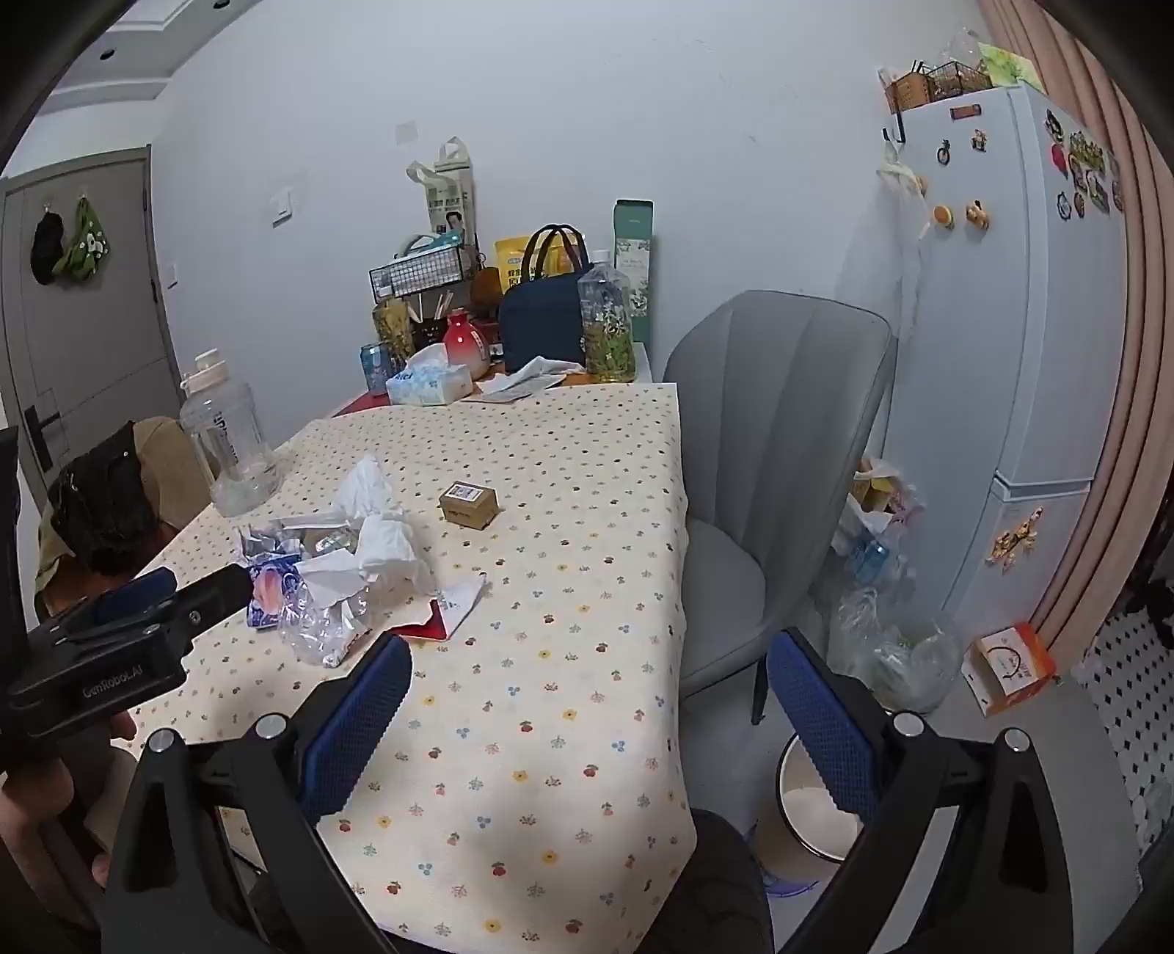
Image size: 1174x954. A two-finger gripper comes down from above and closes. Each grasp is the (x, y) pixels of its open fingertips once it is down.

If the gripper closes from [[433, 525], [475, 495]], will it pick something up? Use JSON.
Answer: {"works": true}

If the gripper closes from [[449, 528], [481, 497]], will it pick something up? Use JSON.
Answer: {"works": true}

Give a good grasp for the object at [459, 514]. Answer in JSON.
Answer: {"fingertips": [[473, 534], [500, 500]]}

